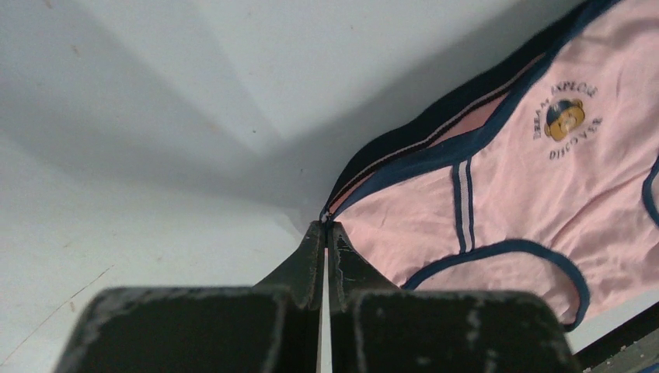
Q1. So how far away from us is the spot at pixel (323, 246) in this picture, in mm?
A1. roughly 114 millimeters

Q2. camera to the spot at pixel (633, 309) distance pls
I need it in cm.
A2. roughly 27.1 centimeters

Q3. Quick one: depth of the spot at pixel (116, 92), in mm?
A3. roughly 120 millimeters

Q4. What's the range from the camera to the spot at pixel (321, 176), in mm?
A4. roughly 153 millimeters

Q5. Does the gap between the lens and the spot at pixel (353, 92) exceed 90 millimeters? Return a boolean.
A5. true

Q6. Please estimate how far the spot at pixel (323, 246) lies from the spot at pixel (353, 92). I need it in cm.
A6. roughly 6.6 centimeters

